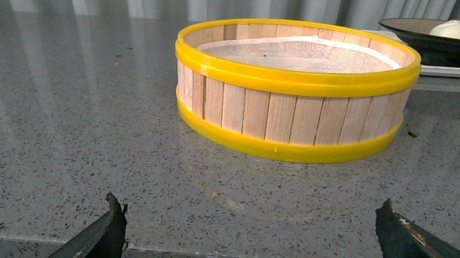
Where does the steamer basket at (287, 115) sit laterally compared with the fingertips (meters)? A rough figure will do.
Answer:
right 0.04 m
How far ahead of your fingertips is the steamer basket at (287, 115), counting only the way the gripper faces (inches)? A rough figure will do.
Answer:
about 5 in
